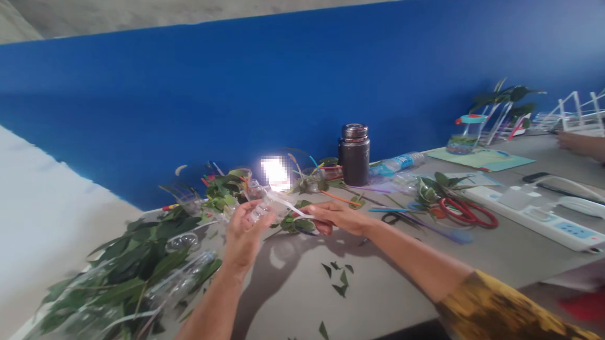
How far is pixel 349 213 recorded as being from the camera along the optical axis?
12.03 inches

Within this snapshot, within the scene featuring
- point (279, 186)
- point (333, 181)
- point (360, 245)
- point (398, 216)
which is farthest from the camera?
point (333, 181)

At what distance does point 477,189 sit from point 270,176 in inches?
22.78

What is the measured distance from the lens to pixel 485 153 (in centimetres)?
62.9

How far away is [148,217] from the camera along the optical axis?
1.839 feet

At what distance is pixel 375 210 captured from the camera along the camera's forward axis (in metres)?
0.460

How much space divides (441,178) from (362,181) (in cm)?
22.2

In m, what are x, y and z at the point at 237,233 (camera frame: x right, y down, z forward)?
(-0.107, 0.138, 0.281)

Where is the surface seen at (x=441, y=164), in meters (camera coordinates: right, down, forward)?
(0.511, -0.026, 0.610)

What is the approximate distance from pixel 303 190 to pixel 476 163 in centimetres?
62.7

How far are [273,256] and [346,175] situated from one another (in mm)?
360

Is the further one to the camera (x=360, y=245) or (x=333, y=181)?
(x=333, y=181)

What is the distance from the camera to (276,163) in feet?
1.794

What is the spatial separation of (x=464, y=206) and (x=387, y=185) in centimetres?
18.9

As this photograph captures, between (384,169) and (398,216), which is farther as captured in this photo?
(384,169)

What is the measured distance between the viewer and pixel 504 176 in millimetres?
517

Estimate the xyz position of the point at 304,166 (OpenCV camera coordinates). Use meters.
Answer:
(0.008, -0.018, 0.560)

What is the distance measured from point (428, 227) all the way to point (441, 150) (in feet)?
1.718

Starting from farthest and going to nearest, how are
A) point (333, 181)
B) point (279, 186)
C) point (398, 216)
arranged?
point (333, 181) > point (279, 186) > point (398, 216)

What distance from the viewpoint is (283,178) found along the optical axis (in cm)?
55.8

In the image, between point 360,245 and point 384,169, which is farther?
point 384,169

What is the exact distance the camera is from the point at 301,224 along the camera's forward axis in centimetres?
43.1

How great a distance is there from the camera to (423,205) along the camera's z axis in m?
0.443
